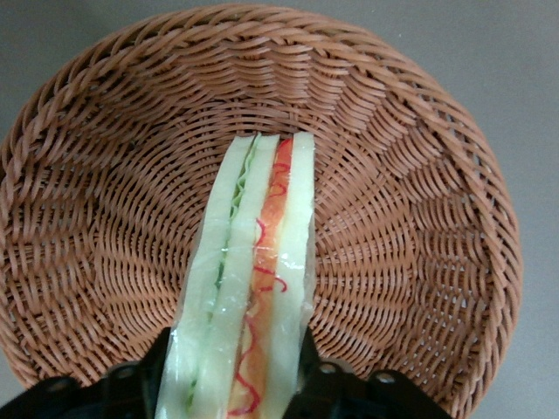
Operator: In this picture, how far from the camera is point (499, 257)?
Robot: 6.6in or so.
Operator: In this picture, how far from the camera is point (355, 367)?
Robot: 9.3in or so.
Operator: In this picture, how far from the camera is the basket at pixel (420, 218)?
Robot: 8.1in or so.
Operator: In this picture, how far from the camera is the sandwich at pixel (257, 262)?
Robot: 5.5in or so.
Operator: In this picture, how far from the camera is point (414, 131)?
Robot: 6.7in or so.
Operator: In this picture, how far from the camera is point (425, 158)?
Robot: 7.0in or so.
